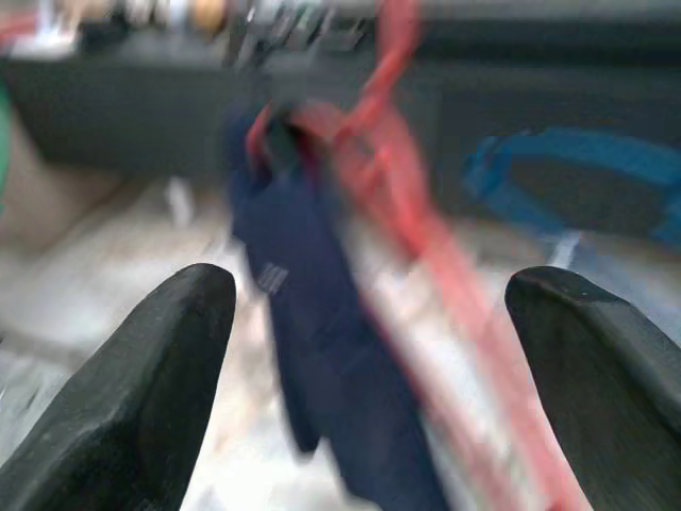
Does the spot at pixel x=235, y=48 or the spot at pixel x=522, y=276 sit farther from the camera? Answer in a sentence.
I think the spot at pixel x=235, y=48.
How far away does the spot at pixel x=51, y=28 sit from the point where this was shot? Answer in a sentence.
Its depth is about 108.5 centimetres.
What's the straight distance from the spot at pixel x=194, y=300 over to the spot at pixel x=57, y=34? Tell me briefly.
Around 130.6 centimetres.
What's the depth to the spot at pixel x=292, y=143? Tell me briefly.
21.9 centimetres, roughly.
